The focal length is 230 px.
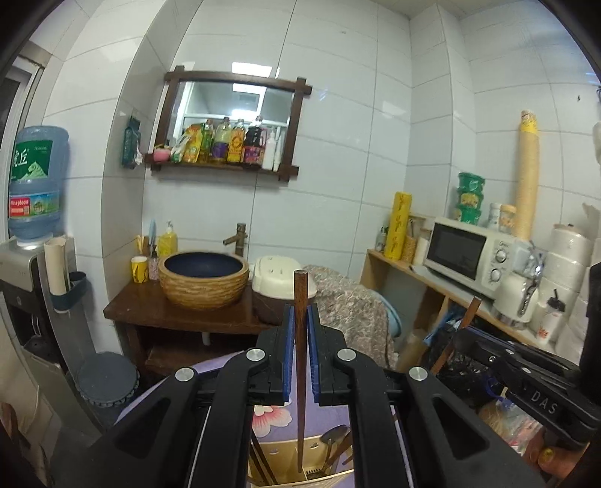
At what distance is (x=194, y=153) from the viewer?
89.3cm

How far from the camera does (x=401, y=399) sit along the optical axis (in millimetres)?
58

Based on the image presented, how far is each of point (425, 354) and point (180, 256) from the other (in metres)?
1.13

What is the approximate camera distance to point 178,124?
2.984 feet

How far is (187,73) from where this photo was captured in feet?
2.61

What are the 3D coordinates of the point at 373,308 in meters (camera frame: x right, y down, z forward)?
(0.296, 0.230, 0.897)

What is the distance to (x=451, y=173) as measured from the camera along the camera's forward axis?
947 millimetres

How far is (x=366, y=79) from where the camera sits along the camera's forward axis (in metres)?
1.07

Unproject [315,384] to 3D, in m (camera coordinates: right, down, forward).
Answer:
(0.004, 0.042, 0.065)

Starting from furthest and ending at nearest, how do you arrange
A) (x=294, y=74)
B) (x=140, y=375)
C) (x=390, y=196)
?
(x=390, y=196)
(x=294, y=74)
(x=140, y=375)

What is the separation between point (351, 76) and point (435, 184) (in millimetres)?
794

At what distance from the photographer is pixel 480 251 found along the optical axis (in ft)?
2.27

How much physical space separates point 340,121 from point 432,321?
120.4 centimetres

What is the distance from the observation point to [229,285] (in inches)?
30.80

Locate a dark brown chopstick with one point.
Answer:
(299, 338)

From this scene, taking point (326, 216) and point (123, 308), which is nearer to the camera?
point (123, 308)

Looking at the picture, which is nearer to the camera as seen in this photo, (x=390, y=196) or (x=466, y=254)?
(x=466, y=254)

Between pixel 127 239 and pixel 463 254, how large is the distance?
4.779ft
